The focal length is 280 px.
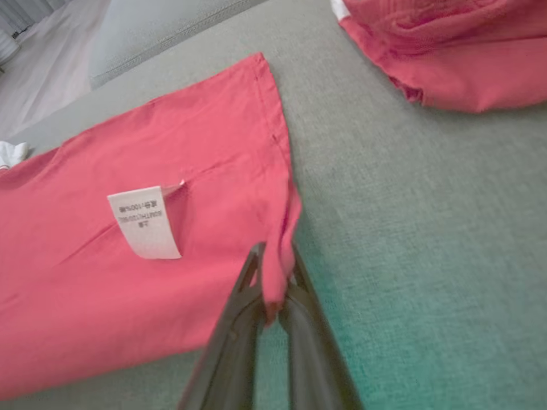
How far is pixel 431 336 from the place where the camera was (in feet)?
0.368

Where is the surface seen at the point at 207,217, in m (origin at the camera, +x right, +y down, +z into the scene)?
(-0.037, 0.007, 0.155)

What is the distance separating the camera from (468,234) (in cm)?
12.6

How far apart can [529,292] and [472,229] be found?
0.108ft

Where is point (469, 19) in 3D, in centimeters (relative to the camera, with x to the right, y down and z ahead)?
(9.9, -9.4, 14.5)

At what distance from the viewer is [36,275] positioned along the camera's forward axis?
0.592 feet

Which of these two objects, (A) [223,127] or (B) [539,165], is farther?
(A) [223,127]

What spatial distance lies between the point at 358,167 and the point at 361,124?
0.102 feet

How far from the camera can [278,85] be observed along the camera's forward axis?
0.713 ft

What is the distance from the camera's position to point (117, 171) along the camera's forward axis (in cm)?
21.3

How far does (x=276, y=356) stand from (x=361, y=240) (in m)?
0.069

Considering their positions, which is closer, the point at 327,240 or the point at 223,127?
the point at 327,240

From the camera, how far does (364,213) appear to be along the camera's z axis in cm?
14.5

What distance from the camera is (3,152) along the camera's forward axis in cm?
30.9

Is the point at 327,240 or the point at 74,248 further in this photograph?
the point at 74,248

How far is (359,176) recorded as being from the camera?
157mm

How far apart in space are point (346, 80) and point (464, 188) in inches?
4.22

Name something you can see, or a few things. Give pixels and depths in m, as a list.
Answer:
- red cloth (132, 170): 0.208 m
